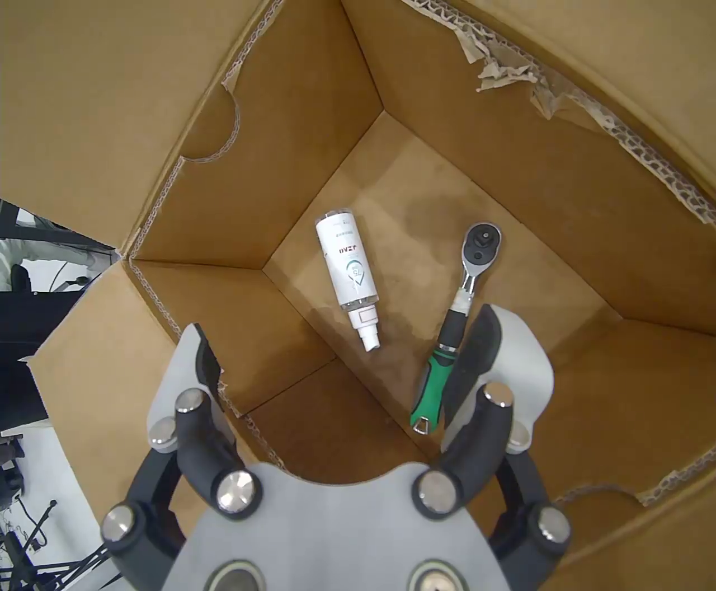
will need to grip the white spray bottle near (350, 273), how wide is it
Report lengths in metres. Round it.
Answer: About 0.04 metres
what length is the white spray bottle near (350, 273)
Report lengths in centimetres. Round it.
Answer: About 13 centimetres
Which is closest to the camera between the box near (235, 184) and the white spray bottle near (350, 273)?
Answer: The box
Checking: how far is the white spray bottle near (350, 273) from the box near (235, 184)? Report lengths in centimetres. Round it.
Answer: About 12 centimetres
